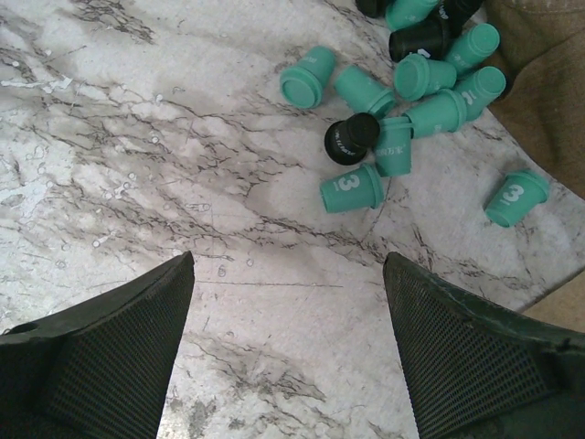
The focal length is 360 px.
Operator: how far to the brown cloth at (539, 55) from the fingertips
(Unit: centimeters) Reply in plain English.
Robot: Right now, the brown cloth at (539, 55) is 27.1 cm from the gripper tips.
